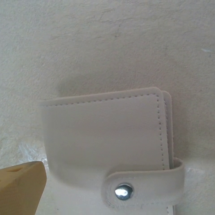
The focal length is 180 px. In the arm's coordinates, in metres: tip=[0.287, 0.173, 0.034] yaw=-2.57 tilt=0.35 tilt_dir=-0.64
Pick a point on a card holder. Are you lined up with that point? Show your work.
Card holder: pixel (105, 134)
Spot straight below the gripper: (132, 170)
Gap right in the image: about -0.015 m
Gap up in the image: about 0.019 m
Image right, in the arm's axes = (cos(yaw), sin(yaw)) = (cos(-2.57), sin(-2.57)) = (-0.841, -0.541)
Image up, in the arm's axes = (-sin(yaw), cos(yaw)) = (0.541, -0.841)
Move = gap right * image right + gap up * image up = -0.015 * (-0.841, -0.541) + 0.019 * (0.541, -0.841) = (0.023, -0.008) m
New position = tip + move = (0.287, 0.173) + (0.023, -0.008) = (0.310, 0.165) m
Distance to move = sqrt(0.023^2 + (-0.008)^2) = 0.024 m
Lined up (within 0.02 m)? 0.024 >= 0.02, so no
